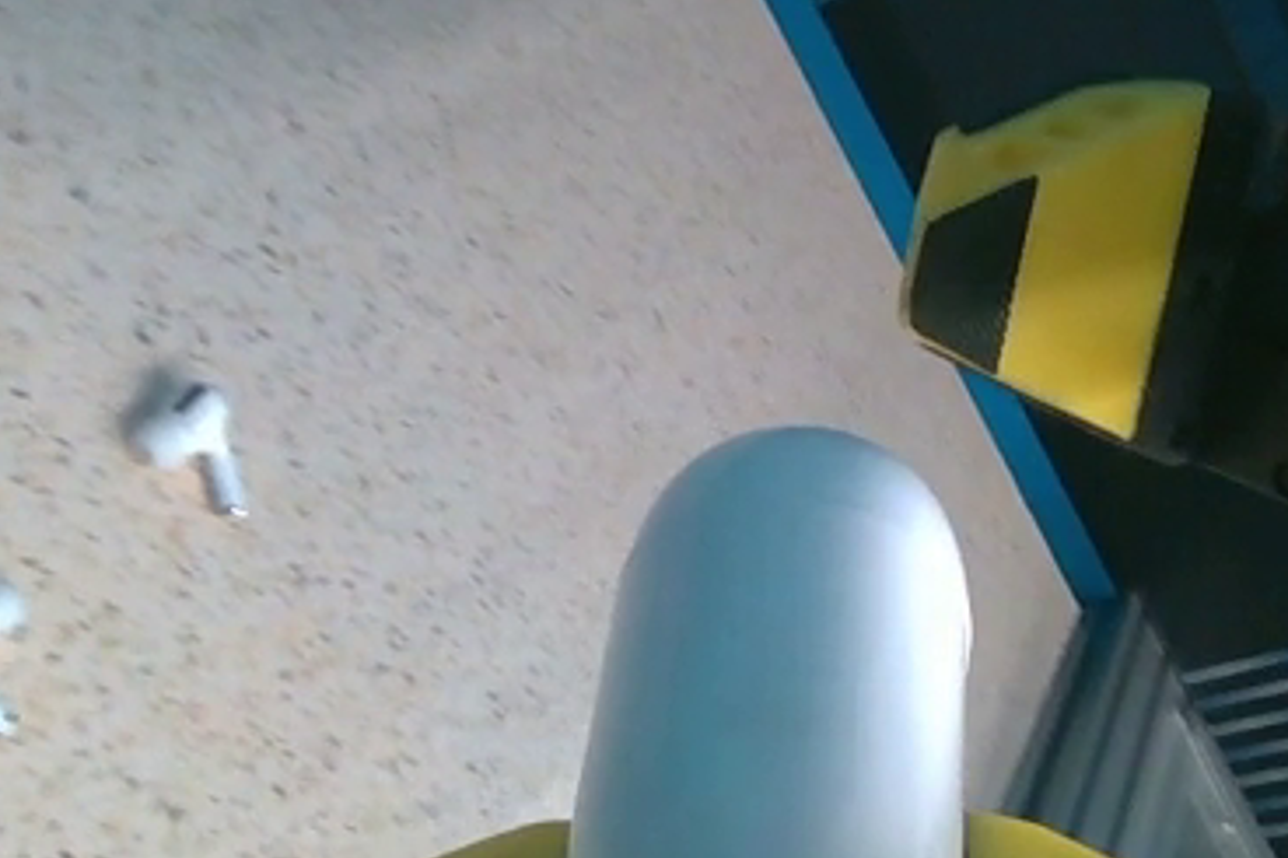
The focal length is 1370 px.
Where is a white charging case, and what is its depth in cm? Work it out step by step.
Pixel: (775, 754)
Edge pixels: (586, 772), (962, 811)
Size in the image = √((962 − 586)² + (811 − 772)²) = 378 px
Real size ≈ 1.9 cm
Distance = focal length × real size / size in the image = 1370 × 1.9 / 378 = 6.9 cm
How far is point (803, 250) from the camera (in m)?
0.59
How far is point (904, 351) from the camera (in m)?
0.64
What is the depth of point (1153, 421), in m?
0.22
